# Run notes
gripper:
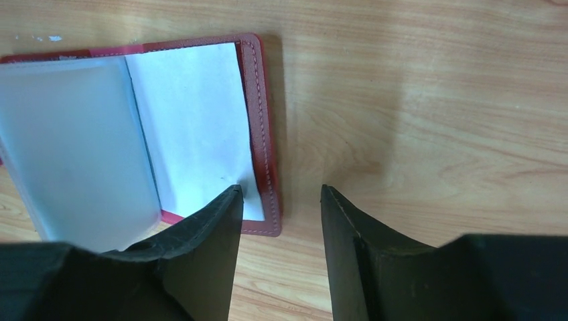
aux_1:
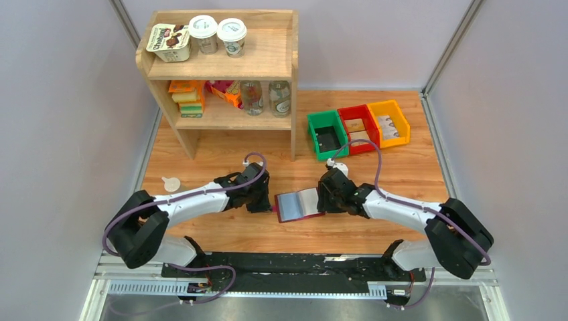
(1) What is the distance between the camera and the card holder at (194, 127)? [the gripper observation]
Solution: About 14.7 centimeters
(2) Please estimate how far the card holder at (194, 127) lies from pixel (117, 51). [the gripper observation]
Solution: About 5.8 centimeters
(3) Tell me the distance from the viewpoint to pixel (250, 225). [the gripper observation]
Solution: About 16.8 centimeters
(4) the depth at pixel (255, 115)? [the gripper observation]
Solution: About 14.0 centimeters
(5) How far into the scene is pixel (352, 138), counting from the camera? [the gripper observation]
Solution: About 13.8 centimeters
